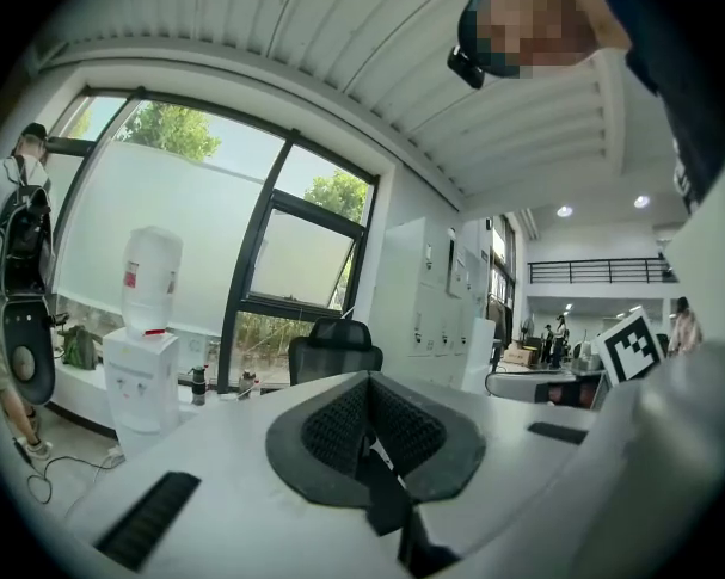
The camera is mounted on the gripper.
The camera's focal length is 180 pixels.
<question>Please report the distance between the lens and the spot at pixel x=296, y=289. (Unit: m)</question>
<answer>1.51 meters</answer>
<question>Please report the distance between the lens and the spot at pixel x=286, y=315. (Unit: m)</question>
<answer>1.29 meters</answer>
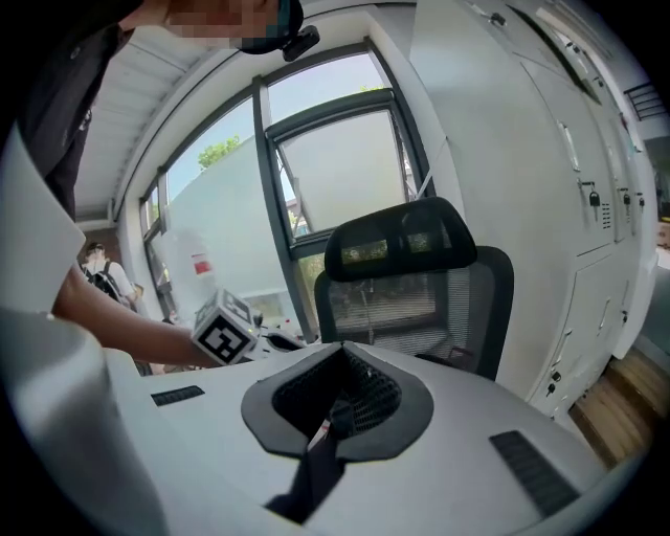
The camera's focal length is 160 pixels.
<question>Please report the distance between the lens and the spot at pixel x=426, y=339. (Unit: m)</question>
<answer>0.32 meters</answer>
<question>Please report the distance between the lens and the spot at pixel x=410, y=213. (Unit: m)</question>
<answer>0.33 meters</answer>
